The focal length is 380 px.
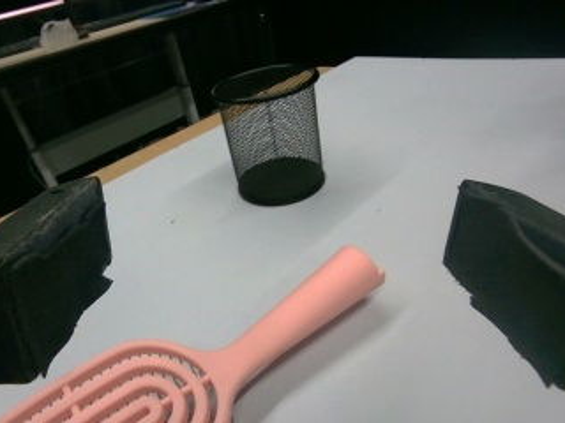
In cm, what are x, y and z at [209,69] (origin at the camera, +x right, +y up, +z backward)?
(-38.6, 74.3, -197.7)

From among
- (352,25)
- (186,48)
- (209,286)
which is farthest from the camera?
(186,48)

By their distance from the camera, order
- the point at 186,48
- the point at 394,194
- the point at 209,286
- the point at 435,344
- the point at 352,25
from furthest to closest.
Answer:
1. the point at 186,48
2. the point at 352,25
3. the point at 394,194
4. the point at 209,286
5. the point at 435,344

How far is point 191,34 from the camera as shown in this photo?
1.85m

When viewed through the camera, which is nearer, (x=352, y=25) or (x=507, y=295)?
(x=507, y=295)

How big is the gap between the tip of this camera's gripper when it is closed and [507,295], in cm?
5.6

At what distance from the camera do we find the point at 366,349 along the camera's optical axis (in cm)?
21.1

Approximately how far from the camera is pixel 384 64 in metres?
0.66

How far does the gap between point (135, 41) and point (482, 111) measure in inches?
40.69

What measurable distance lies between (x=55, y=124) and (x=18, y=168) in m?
0.26

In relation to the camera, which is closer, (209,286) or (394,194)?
(209,286)

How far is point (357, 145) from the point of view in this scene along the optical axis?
1.361ft

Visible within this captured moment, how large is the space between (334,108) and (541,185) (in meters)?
0.28

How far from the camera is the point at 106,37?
1062 millimetres

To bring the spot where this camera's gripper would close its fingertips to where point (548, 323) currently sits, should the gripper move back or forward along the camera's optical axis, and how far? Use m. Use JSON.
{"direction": "back", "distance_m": 0.038}

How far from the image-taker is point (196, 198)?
0.38 meters

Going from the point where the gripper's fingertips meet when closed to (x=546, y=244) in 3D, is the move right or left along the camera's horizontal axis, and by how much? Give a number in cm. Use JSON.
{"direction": "right", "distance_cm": 4.8}

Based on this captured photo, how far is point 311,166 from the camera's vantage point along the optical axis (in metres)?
0.34

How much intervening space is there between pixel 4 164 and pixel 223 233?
1588 millimetres

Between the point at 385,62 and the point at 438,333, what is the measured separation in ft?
1.85

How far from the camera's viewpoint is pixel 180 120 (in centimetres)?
199.8

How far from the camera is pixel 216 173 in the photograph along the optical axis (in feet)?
1.35

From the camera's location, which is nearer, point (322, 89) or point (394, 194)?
point (394, 194)

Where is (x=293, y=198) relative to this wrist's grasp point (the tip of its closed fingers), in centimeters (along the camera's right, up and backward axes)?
(0.9, 1.4, -22.8)

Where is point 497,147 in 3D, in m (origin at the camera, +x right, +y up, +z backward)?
(0.196, 0.059, -0.367)

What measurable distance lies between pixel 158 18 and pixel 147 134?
2.549 ft

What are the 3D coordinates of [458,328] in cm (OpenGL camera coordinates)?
(9.4, -6.4, -21.5)
